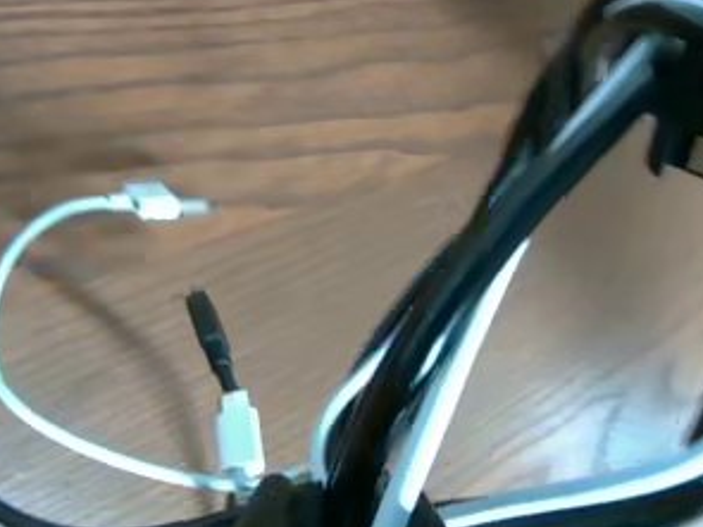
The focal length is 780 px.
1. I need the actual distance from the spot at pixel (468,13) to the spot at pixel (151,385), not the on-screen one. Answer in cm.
25.6cm
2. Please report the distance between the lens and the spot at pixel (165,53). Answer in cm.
28.7cm
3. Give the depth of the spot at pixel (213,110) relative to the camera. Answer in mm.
300mm
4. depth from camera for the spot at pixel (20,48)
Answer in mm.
251mm
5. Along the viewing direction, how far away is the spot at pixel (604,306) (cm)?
48.5cm
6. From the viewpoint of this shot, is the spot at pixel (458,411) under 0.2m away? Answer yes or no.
No
